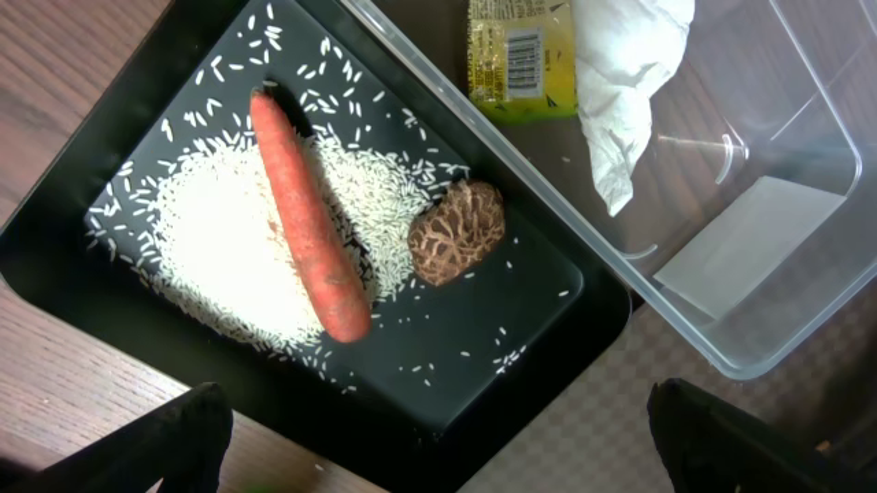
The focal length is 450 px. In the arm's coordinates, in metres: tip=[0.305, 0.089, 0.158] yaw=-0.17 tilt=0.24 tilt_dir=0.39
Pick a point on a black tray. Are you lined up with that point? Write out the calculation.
Black tray: pixel (413, 433)
Going straight down, the gripper lands at: (379, 212)
Offset right in the image ~ 0.017 m
Offset up in the image ~ -0.160 m
Image right, in the arm's axes = (cos(yaw), sin(yaw)) = (cos(-0.17), sin(-0.17)) = (0.986, -0.169)
Image up, in the arm's axes = (-sin(yaw), cos(yaw)) = (0.169, 0.986)
Move = offset right * image right + offset up * image up = 0.017 * (0.986, -0.169) + (-0.160) * (0.169, 0.986) = (-0.010, -0.161) m
Goal = tip + move = (0.305, 0.089) + (-0.010, -0.161) = (0.295, -0.072) m
Length of the move = sqrt((-0.010)**2 + (-0.161)**2) = 0.161 m
Lined up (within 0.02 m)? 0.161 >= 0.02, so no
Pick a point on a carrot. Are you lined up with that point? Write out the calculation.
Carrot: pixel (326, 273)
Going straight down, the gripper lands at: (379, 212)
Offset right in the image ~ -0.030 m
Offset up in the image ~ -0.024 m
Image right, in the arm's axes = (cos(yaw), sin(yaw)) = (cos(-0.17), sin(-0.17)) = (0.986, -0.169)
Image up, in the arm's axes = (-sin(yaw), cos(yaw)) = (0.169, 0.986)
Move = offset right * image right + offset up * image up = -0.030 * (0.986, -0.169) + (-0.024) * (0.169, 0.986) = (-0.034, -0.019) m
Goal = tip + move = (0.305, 0.089) + (-0.034, -0.019) = (0.271, 0.070) m
Length of the move = sqrt((-0.034)**2 + (-0.019)**2) = 0.039 m
Lined up (within 0.02 m)? 0.039 >= 0.02, so no
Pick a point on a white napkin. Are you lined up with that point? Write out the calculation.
White napkin: pixel (632, 32)
Going straight down, the gripper lands at: (379, 212)
Offset right in the image ~ 0.124 m
Offset up in the image ~ 0.093 m
Image right, in the arm's axes = (cos(yaw), sin(yaw)) = (cos(-0.17), sin(-0.17)) = (0.986, -0.169)
Image up, in the arm's axes = (-sin(yaw), cos(yaw)) = (0.169, 0.986)
Move = offset right * image right + offset up * image up = 0.124 * (0.986, -0.169) + 0.093 * (0.169, 0.986) = (0.138, 0.071) m
Goal = tip + move = (0.305, 0.089) + (0.138, 0.071) = (0.443, 0.160) m
Length of the move = sqrt(0.138**2 + 0.071**2) = 0.155 m
Lined up (within 0.02 m)? 0.155 >= 0.02, so no
